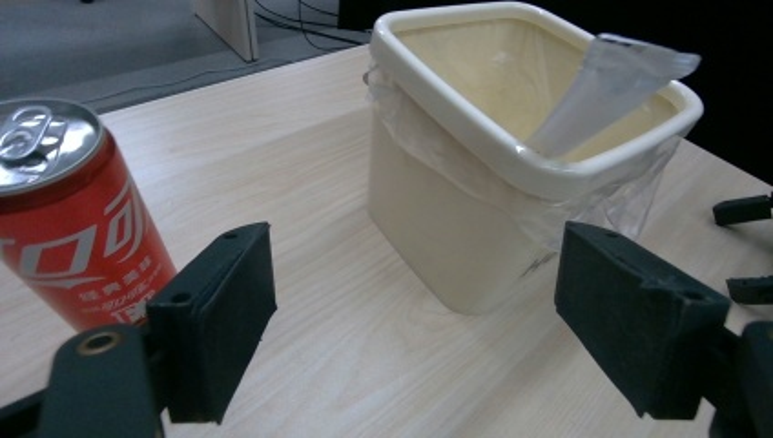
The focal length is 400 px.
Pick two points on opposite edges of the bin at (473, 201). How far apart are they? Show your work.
Actual size ≈ 18.7 cm
Edge pixels: (369, 92), (637, 232)
Apparent size = √((637 - 369)² + (232 - 92)²) = 302 px
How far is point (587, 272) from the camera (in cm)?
8.6
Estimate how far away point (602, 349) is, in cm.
8.2
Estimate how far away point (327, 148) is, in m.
0.387
